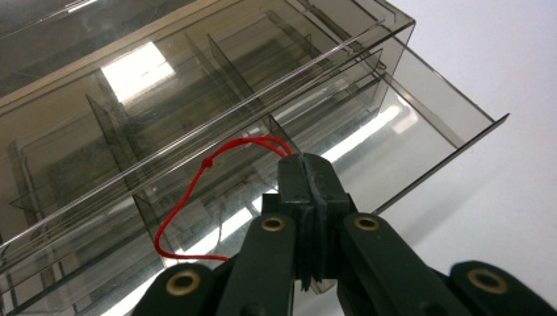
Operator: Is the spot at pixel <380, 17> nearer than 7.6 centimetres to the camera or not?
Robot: Nope
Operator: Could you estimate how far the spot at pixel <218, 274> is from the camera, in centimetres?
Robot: ~6.3 centimetres
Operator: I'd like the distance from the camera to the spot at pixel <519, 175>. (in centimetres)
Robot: ~21.4 centimetres
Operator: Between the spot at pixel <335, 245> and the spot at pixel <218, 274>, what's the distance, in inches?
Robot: ~1.4 inches
